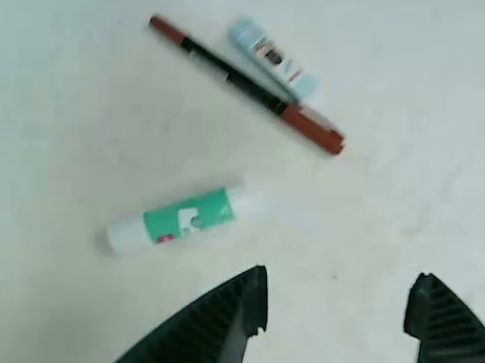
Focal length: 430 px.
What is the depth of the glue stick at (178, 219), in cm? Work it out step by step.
Actual size ~ 8.7 cm
Edges: (109, 242), (252, 195)
Size in the image = sqrt((252 - 109)**2 + (242 - 195)**2) = 151 px
Depth = focal length * actual size / size in the image = 430 * 8.7 / 151 = 24.8 cm
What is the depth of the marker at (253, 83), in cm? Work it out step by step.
Actual size ~ 14.4 cm
Edges: (155, 15), (342, 146)
Size in the image = sqrt((342 - 155)**2 + (146 - 15)**2) = 228 px
Depth = focal length * actual size / size in the image = 430 * 14.4 / 228 = 27.2 cm
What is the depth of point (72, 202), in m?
0.26
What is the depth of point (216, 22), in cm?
27.9
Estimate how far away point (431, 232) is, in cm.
26.0
